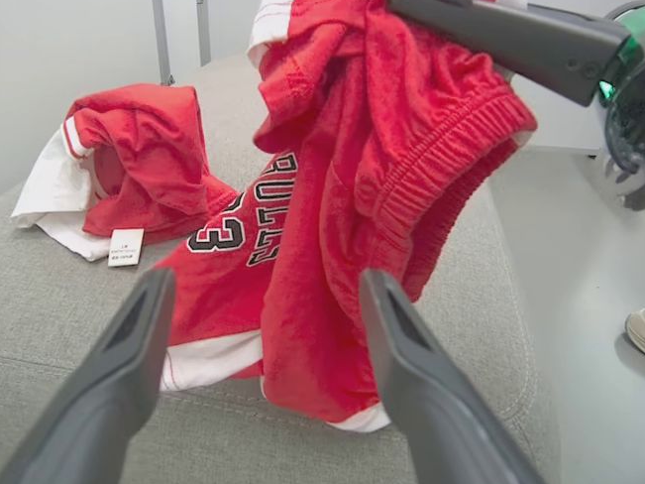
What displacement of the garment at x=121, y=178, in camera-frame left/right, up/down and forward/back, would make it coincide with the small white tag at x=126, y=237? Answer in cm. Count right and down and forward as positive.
+0.8, +4.8, -1.1
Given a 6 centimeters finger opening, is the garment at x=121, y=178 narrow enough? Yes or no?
no
